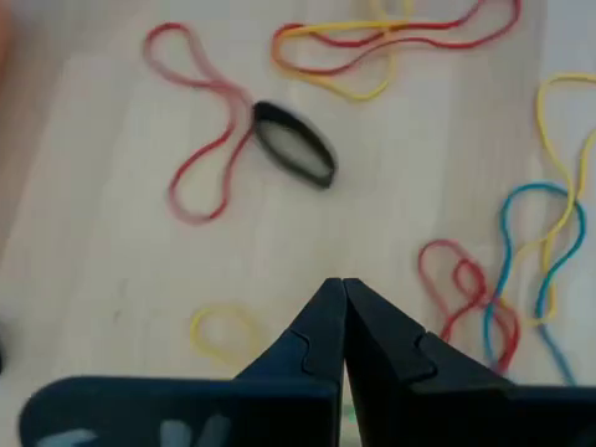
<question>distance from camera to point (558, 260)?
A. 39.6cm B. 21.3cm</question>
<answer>B</answer>
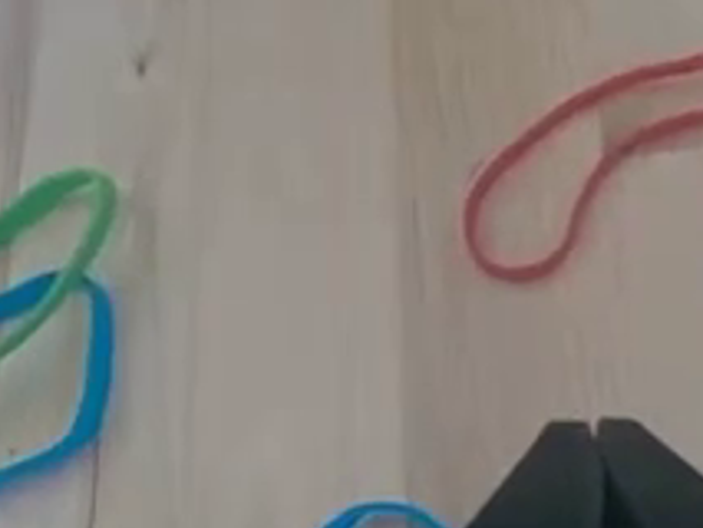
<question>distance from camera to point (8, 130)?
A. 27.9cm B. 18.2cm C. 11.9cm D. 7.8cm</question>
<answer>A</answer>
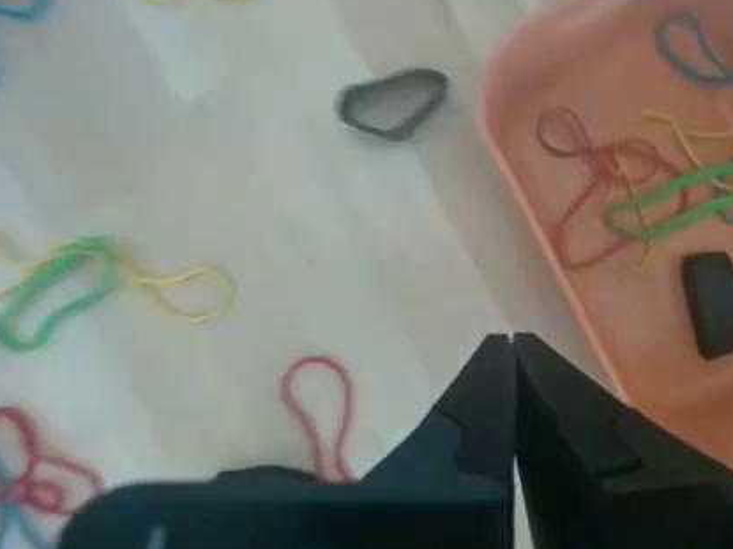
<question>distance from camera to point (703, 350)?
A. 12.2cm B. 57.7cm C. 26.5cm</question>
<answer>C</answer>
